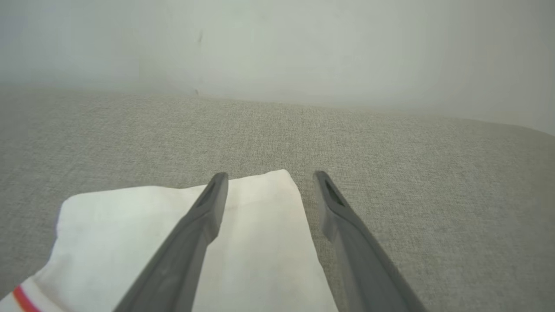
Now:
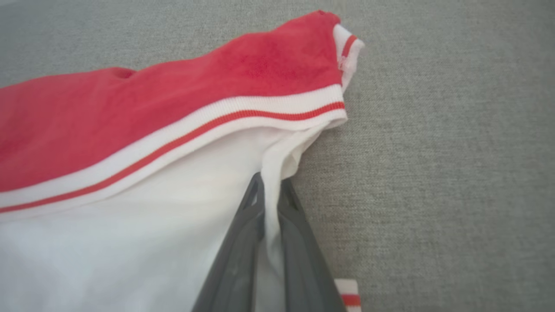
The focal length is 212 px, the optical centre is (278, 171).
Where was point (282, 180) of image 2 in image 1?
moved
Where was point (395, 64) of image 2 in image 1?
out of view
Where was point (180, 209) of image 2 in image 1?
out of view
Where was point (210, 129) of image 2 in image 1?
out of view
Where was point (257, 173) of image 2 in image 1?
moved
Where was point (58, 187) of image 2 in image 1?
out of view
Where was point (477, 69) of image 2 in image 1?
out of view
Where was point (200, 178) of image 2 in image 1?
out of view
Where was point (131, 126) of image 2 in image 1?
out of view
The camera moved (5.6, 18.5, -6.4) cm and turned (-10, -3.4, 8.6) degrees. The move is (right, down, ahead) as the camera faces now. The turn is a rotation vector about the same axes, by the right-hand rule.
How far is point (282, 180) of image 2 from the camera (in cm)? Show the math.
Same point in image 1: it moved, so can't triangulate
Estimated depth ≈ 9.5 cm
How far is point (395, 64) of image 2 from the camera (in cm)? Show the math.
Same point in image 1: out of view, so can't triangulate
Estimated depth ≈ 11.8 cm
